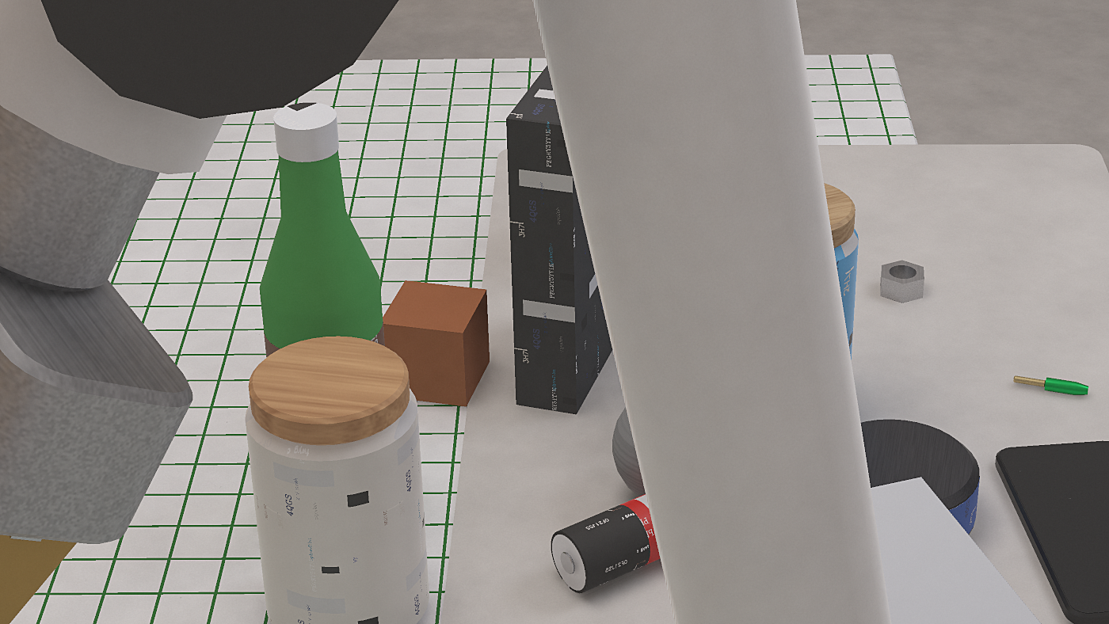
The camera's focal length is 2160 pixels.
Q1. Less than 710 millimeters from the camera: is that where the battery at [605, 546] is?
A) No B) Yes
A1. A) No

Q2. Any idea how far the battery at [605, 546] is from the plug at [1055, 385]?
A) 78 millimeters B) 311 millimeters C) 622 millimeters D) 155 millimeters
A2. B) 311 millimeters

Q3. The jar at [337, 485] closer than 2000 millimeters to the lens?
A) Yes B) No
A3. A) Yes

